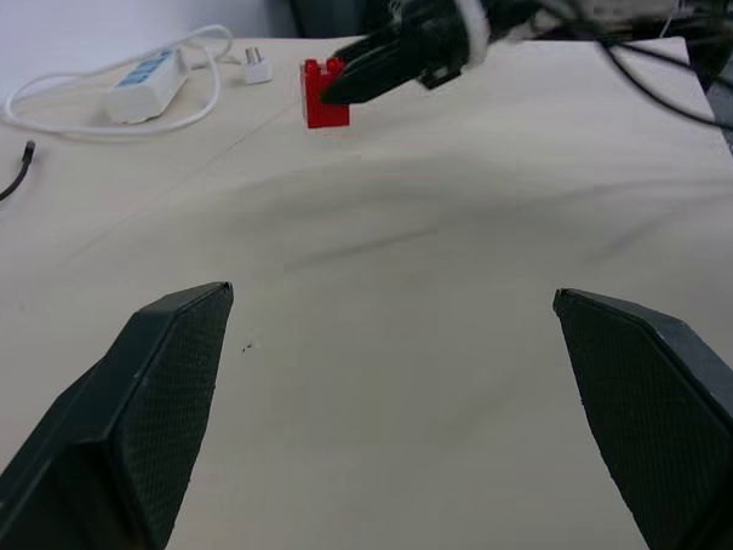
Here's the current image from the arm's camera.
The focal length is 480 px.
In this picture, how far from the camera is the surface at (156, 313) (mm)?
76 millimetres

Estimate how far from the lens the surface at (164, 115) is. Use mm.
542 millimetres

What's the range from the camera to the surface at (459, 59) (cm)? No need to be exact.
28 centimetres

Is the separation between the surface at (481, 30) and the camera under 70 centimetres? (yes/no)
yes

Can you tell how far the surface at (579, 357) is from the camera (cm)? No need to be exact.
9 centimetres

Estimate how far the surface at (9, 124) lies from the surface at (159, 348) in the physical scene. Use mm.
671 millimetres

